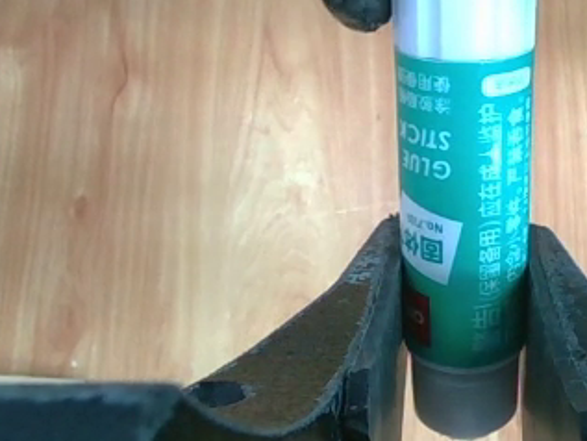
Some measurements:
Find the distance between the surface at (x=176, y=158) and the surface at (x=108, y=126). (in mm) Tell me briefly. Measured in 3D, the distance from the surface at (x=176, y=158) to the surface at (x=108, y=126) is 31mm.
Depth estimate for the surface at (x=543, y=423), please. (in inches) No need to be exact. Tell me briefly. Looking through the camera, the surface at (x=543, y=423) is about 4in away.
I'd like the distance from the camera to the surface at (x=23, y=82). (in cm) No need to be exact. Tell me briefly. The surface at (x=23, y=82) lies at roughly 37cm from the camera.
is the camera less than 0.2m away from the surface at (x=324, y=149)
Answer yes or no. No.
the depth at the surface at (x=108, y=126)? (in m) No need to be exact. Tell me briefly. The camera is separated from the surface at (x=108, y=126) by 0.37m.
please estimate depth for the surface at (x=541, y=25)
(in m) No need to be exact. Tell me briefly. The range from the camera to the surface at (x=541, y=25) is 0.42m.
